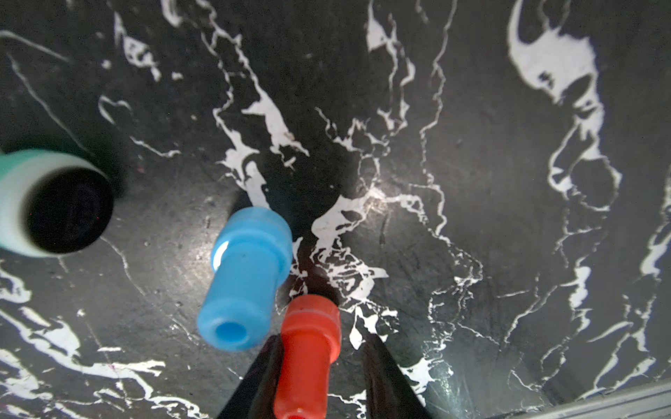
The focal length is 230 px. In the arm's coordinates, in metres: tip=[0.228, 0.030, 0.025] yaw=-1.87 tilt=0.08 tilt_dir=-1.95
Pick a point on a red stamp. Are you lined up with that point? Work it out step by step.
Red stamp: at (308, 348)
Spot straight below the gripper: (327, 346)
Error right in the picture ≈ -0.007 m
Error up in the picture ≈ 0.012 m
Picture right, in the arm's axes = (cos(yaw), sin(yaw)) = (cos(-1.87), sin(-1.87)) = (-0.295, -0.956)
Picture up, in the arm's axes = (-sin(yaw), cos(yaw)) = (0.956, -0.295)
Move = error right × picture right + error up × picture up = -0.007 × (-0.295, -0.956) + 0.012 × (0.956, -0.295) = (0.014, 0.003) m
Goal = tip + move = (0.228, 0.030) + (0.014, 0.003) = (0.242, 0.033) m
Length of the move = √(0.014² + 0.003²) = 0.014 m
Lined up (within 0.02 m)? 0.014 < 0.02, so yes
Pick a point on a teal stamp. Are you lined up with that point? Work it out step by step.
Teal stamp: at (54, 203)
Spot straight below the gripper: (327, 346)
Error right in the picture ≈ -0.069 m
Error up in the picture ≈ 0.064 m
Picture right, in the arm's axes = (cos(yaw), sin(yaw)) = (cos(-1.87), sin(-1.87)) = (-0.295, -0.956)
Picture up, in the arm's axes = (-sin(yaw), cos(yaw)) = (0.956, -0.295)
Move = error right × picture right + error up × picture up = -0.069 × (-0.295, -0.956) + 0.064 × (0.956, -0.295) = (0.082, 0.047) m
Goal = tip + move = (0.228, 0.030) + (0.082, 0.047) = (0.310, 0.077) m
Length of the move = √(0.082² + 0.047²) = 0.095 m
Lined up (within 0.02 m)? 0.095 ≥ 0.02, so no
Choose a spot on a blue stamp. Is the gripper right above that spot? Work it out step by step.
Blue stamp: at (246, 280)
Spot straight below the gripper: (327, 346)
Error right in the picture ≈ -0.021 m
Error up in the picture ≈ 0.046 m
Picture right, in the arm's axes = (cos(yaw), sin(yaw)) = (cos(-1.87), sin(-1.87)) = (-0.295, -0.956)
Picture up, in the arm's axes = (-sin(yaw), cos(yaw)) = (0.956, -0.295)
Move = error right × picture right + error up × picture up = -0.021 × (-0.295, -0.956) + 0.046 × (0.956, -0.295) = (0.050, 0.007) m
Goal = tip + move = (0.228, 0.030) + (0.050, 0.007) = (0.278, 0.037) m
Length of the move = √(0.050² + 0.007²) = 0.050 m
Lined up (within 0.02 m)? 0.050 ≥ 0.02, so no
